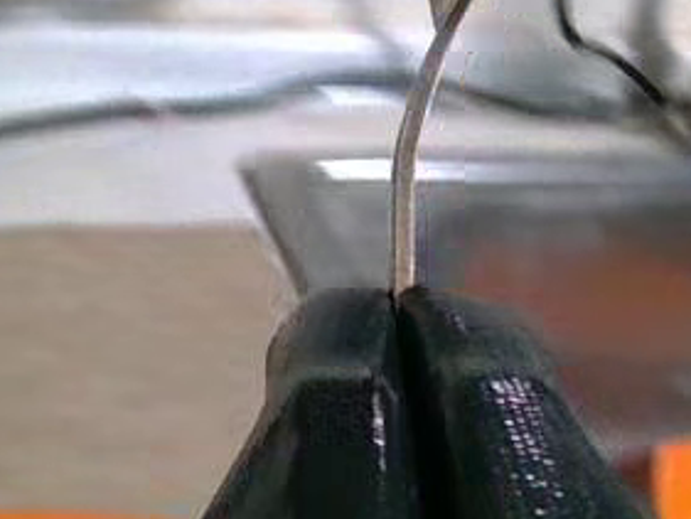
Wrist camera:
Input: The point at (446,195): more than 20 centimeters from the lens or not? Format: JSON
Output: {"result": true}
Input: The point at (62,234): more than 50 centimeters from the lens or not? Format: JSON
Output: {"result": false}
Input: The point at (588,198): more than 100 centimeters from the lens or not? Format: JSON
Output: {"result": false}
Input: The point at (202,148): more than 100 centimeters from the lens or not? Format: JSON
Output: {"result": false}
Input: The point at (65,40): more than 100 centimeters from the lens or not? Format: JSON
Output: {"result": false}
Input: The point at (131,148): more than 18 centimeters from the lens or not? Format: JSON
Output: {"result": true}
